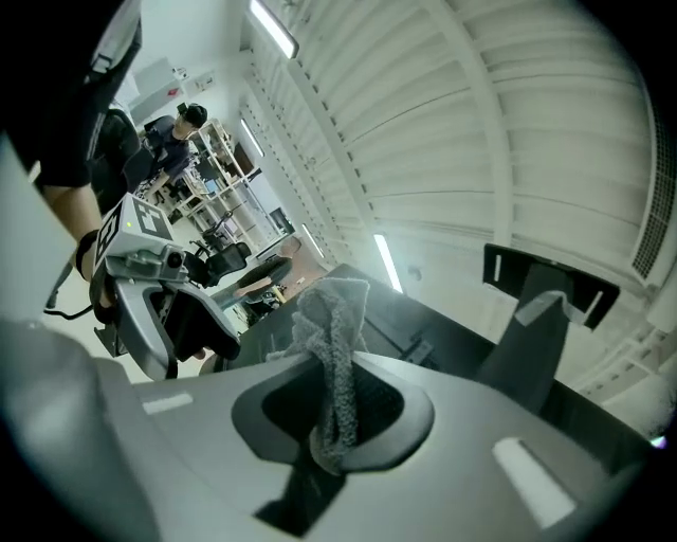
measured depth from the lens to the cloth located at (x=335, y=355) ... 8.6 cm
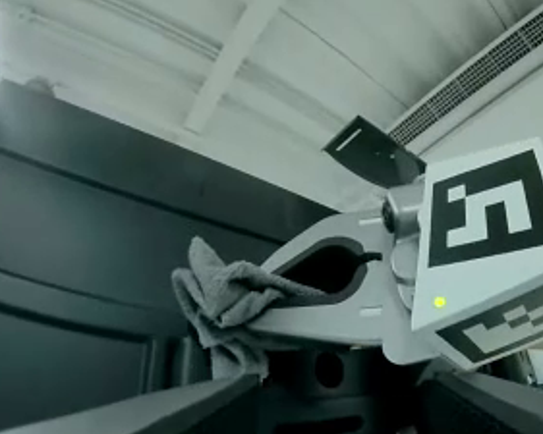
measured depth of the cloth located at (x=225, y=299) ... 16.3 cm
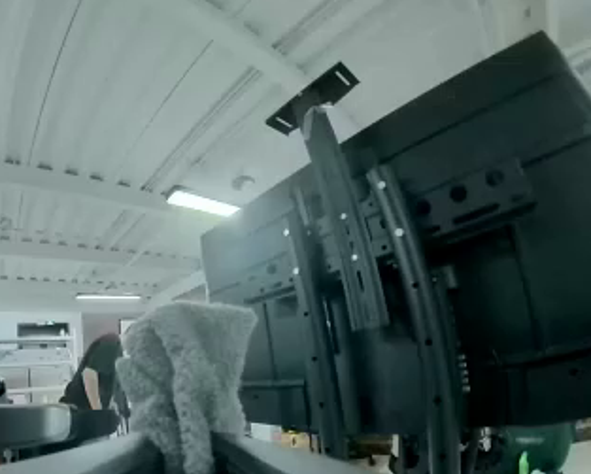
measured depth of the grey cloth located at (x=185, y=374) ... 8.3 cm
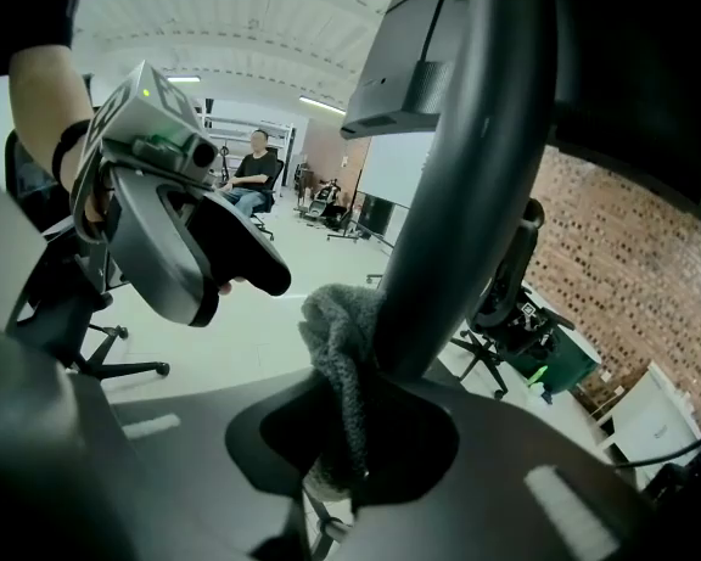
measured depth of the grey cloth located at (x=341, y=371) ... 9.1 cm
